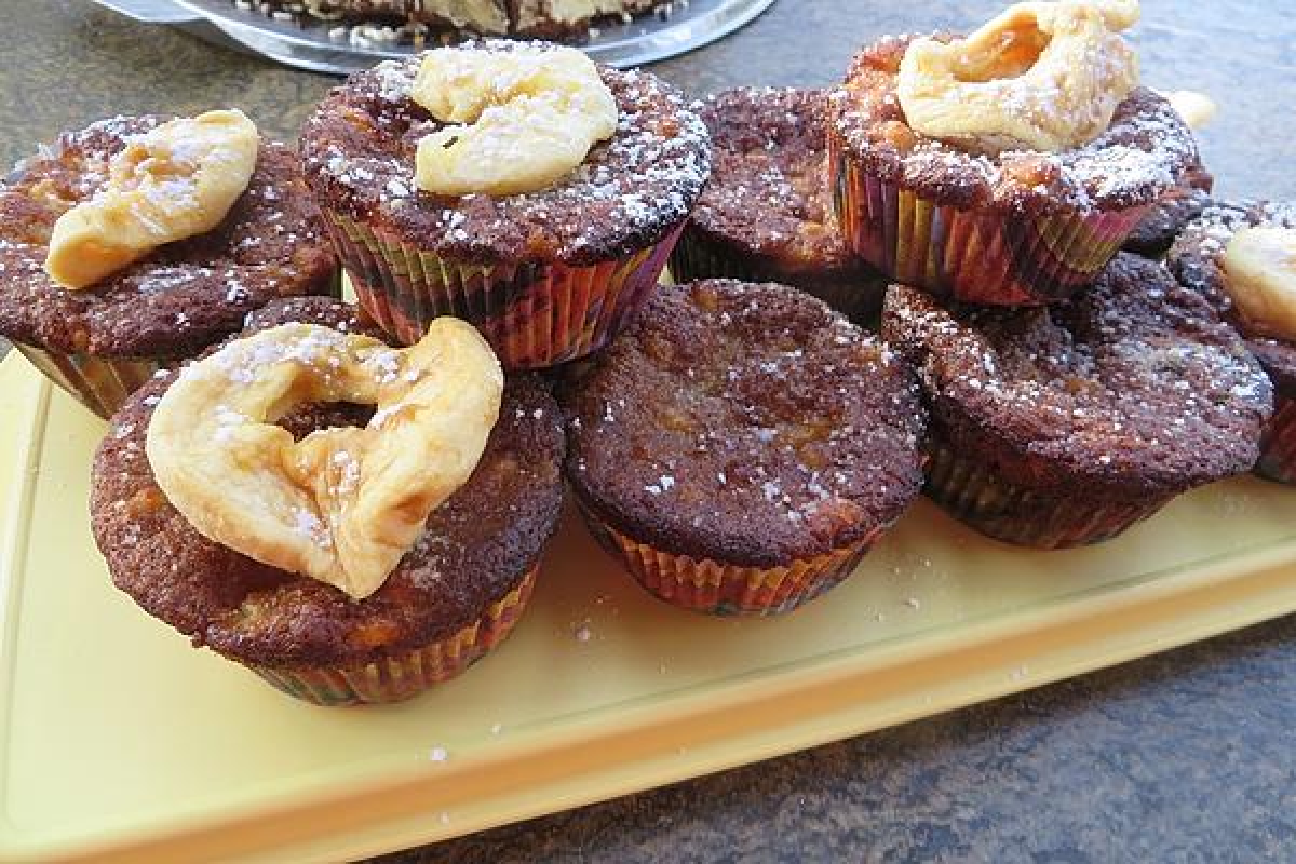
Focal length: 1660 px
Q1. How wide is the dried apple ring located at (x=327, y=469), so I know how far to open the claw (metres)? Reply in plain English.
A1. The true width of the dried apple ring located at (x=327, y=469) is 0.054 m.

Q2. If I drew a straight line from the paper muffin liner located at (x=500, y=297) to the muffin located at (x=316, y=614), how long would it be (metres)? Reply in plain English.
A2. The 3D distance between the paper muffin liner located at (x=500, y=297) and the muffin located at (x=316, y=614) comes to 0.065 m.

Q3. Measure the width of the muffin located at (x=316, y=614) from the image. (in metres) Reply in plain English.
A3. The physical width of the muffin located at (x=316, y=614) comes out to 0.070 m.

